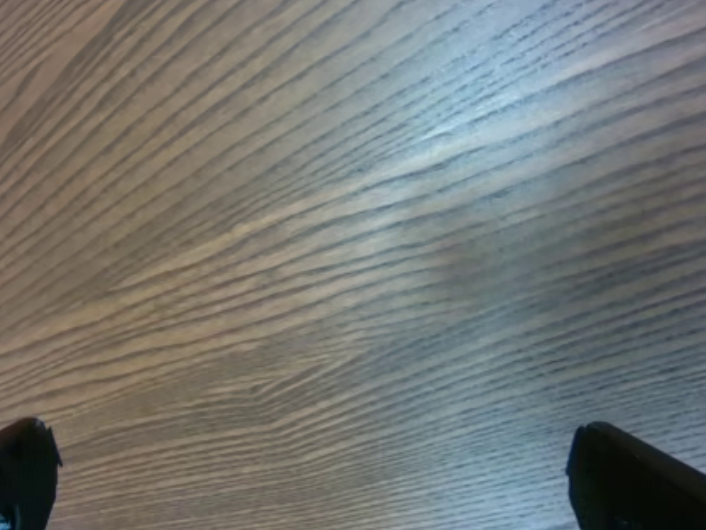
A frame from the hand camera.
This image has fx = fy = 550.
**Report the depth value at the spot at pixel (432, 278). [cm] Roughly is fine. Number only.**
23

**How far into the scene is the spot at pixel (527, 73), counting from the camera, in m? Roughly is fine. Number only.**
0.20

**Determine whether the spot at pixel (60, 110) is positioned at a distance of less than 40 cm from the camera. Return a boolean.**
true

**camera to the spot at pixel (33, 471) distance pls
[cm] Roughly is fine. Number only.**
9

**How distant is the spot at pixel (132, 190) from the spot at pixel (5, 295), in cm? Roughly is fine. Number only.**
12

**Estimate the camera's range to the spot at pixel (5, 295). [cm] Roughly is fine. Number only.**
31

